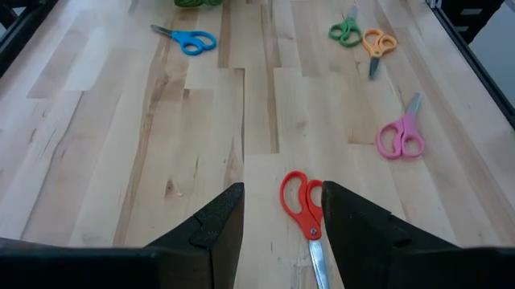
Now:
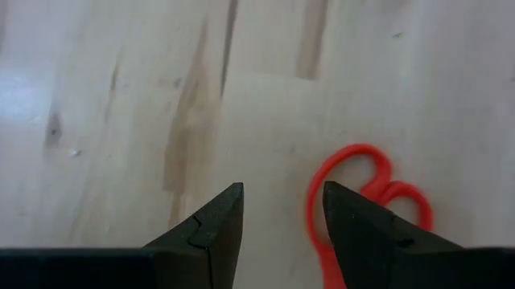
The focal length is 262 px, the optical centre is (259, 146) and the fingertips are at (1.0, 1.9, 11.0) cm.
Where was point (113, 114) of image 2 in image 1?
[197, 176]
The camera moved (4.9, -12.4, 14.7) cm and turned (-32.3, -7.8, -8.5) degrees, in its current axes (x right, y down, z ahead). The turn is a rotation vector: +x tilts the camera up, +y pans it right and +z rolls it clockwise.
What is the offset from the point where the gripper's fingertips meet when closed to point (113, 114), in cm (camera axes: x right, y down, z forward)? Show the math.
Match in image 1: (197, 176)
Lens distortion: small
Corrected for the turn = (197, 176) rotated by (32.3, 7.8, 8.5) degrees = (238, 13)
Parallax in x = 238 - 113 = 125 px
Pixels from centre = 238 - 259 = -21 px
Depth = (focal length * move right - pixels from centre * move ahead) / parallax = (262 * 4.9 - (-21) * 14.7) / 125 = (1283.8 - (-308.7)) / 125 = 1592.5 / 125 = 12.7 cm
Right of the camera = (x - centre x) * depth / focal length = (113 - 259) * 12.7 / 262 = -7.1 cm
Down from the camera = (y - centre y) * depth / focal length = (114 - 146) * 12.7 / 262 = -1.6 cm
From the fingertips = (right, down, depth) - fingertips = (-7.1, -1.6, 12.7) - (1.0, 1.9, 11.0) = (-8.1, -3.5, 1.7) cm
Between the fingers? no
